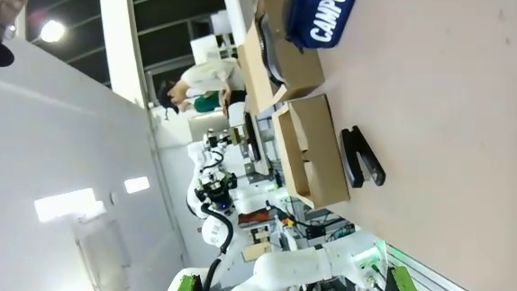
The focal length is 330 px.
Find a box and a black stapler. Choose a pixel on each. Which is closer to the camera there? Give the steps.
Box: pixel (312, 168), depth ~ 69.3 cm
Black stapler: pixel (355, 144), depth ~ 54.9 cm
Depths: 54.9 < 69.3
Closer: black stapler
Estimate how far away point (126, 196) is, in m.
3.891
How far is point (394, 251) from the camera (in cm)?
86.5
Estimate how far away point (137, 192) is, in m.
4.351
